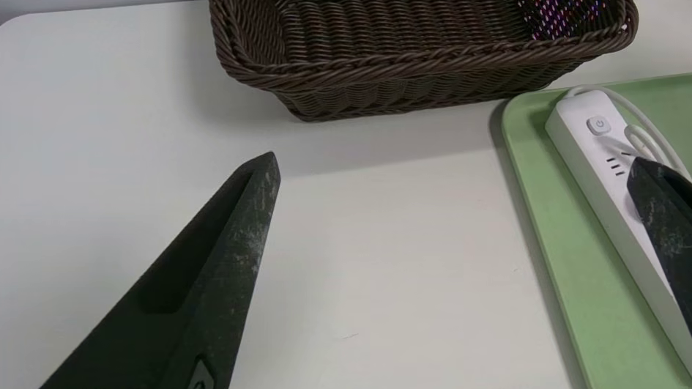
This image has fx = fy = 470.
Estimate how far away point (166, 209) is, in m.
0.352
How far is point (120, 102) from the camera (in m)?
0.394
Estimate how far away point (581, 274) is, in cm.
34.6
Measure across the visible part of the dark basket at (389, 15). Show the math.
Real span ≈ 29.6 cm
Edges: (211, 19), (636, 19)
Span in pixels = 636 - 211 = 425 px
